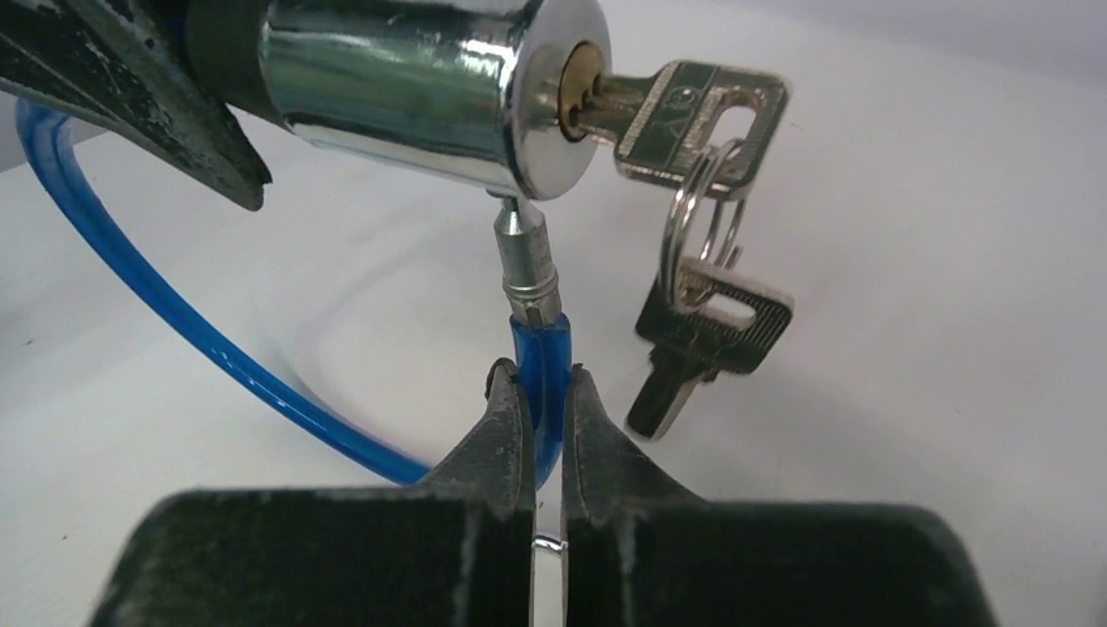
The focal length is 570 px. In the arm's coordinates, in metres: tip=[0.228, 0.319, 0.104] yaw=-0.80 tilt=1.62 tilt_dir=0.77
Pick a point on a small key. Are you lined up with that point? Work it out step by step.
Small key: pixel (655, 114)
Where the gripper would land if lowered straight down: (574, 530)
Offset right in the image ≈ 0.020 m
Offset up in the image ≈ -0.022 m (measured in the arm's xy plane; from this camera angle, the point appears above the landing spot)
Image right, in the arm's axes = (cos(yaw), sin(yaw)) = (cos(-0.80), sin(-0.80)) = (0.697, -0.717)
Image up, in the arm's axes = (-sin(yaw), cos(yaw)) = (0.717, 0.697)
Move = offset right × image right + offset up × image up = 0.020 × (0.697, -0.717) + (-0.022) × (0.717, 0.697) = (-0.002, -0.030) m
New position = tip + move = (0.228, 0.319) + (-0.002, -0.030) = (0.226, 0.289) m
Length of the move = √((-0.002)² + (-0.030)²) = 0.030 m
Lined up (within 0.02 m)? 0.030 ≥ 0.02, so no
